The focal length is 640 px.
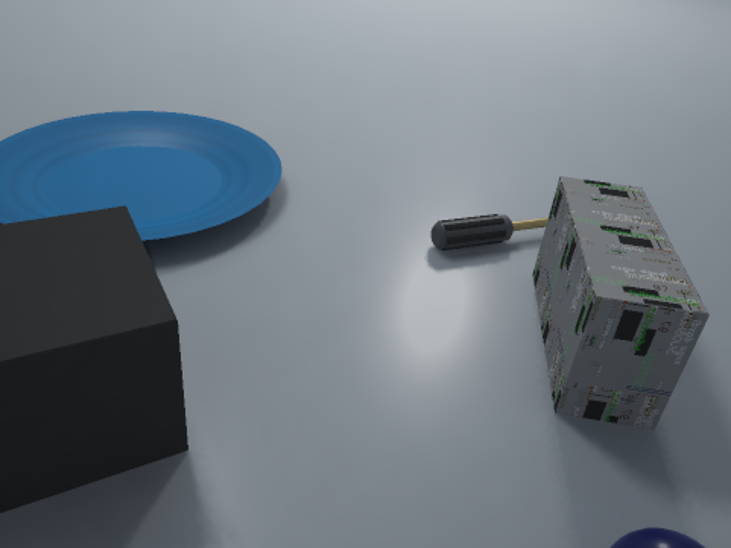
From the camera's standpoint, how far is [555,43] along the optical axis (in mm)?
1217

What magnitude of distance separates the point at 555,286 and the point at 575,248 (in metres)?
0.047

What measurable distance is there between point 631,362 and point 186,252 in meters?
0.339

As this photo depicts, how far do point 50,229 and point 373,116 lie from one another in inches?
20.22

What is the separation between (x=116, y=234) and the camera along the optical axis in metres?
0.360

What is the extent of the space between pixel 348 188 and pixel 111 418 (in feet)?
1.201

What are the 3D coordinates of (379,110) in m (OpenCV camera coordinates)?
(0.018, -0.215, 0.823)

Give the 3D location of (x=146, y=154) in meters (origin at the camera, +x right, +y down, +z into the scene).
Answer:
(-0.222, -0.122, 0.646)

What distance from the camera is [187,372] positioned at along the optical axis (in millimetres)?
407

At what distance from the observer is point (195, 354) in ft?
1.382

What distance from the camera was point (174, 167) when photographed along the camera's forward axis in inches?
24.66

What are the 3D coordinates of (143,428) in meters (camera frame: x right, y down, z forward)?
(-0.114, 0.079, 0.333)

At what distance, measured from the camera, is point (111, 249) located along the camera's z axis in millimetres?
348

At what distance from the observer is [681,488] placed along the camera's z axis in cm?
36.7

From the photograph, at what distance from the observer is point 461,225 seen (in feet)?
1.782

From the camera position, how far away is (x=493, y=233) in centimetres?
55.3
